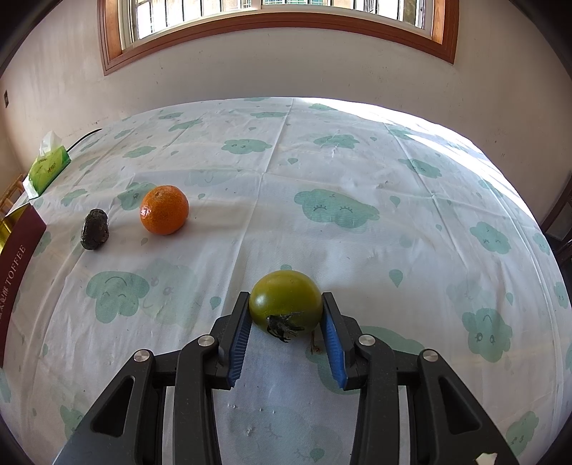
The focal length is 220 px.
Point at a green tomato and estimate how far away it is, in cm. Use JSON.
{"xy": [286, 304], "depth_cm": 9.5}
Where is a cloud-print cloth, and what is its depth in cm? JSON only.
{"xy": [321, 178], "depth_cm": 20.5}
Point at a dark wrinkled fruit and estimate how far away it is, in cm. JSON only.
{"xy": [95, 229], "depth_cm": 13.7}
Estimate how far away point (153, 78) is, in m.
0.616
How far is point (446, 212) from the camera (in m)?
0.179
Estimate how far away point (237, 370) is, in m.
0.073
